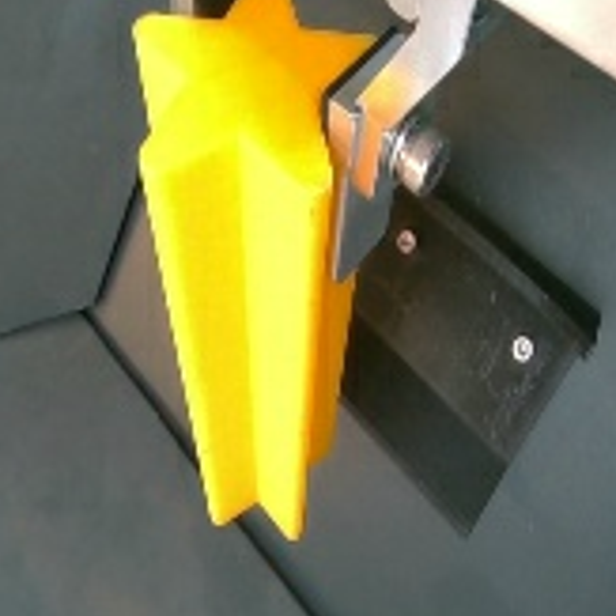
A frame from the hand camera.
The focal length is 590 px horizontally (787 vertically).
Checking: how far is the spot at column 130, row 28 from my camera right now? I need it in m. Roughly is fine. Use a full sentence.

The distance from the camera to the spot at column 130, row 28 is 0.39 meters.

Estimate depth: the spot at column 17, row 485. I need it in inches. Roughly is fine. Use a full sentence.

The distance from the camera to the spot at column 17, row 485 is 17 inches.

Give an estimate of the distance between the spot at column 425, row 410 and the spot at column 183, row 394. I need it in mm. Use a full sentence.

The Euclidean distance from the spot at column 425, row 410 to the spot at column 183, row 394 measures 189 millimeters.

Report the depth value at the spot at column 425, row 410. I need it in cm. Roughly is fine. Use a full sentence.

The distance from the camera to the spot at column 425, row 410 is 34 centimeters.

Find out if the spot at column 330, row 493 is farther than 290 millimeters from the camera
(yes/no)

yes

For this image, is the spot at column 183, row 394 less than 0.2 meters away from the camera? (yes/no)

no

